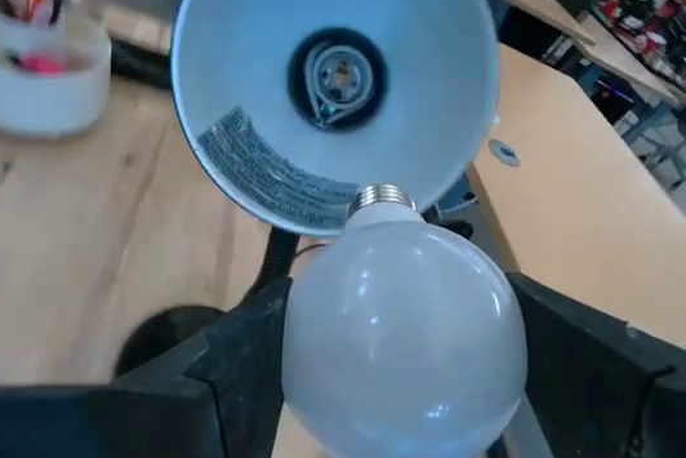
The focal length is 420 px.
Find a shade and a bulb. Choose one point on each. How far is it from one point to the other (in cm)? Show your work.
Shade: pixel (253, 150), depth ≈ 20.5 cm
Bulb: pixel (393, 345), depth ≈ 8.3 cm
Gap across the image ≈ 8.4 cm
Depth gap = 20.5 - 8.3 = 12.2 cm
Distance = √(gap across the image² + depth gap²) = √(8.4² + 12.2²) = 14.8 cm
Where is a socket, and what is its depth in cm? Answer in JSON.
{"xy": [339, 80], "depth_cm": 22.9}
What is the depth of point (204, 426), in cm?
6.0
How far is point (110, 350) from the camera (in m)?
0.369
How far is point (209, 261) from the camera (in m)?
0.471
